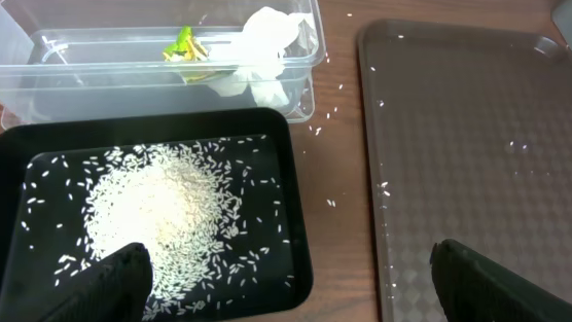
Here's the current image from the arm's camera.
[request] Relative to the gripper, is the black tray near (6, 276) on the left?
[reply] Yes
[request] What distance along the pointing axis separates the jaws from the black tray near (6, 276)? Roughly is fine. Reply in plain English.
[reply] Only counting the approach direction, the black tray near (6, 276) is forward of the fingertip plane by 13 centimetres.
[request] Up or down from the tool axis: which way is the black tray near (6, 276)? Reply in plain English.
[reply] In gripper coordinates, pointing straight at the black tray near (6, 276) requires the gripper to move down.
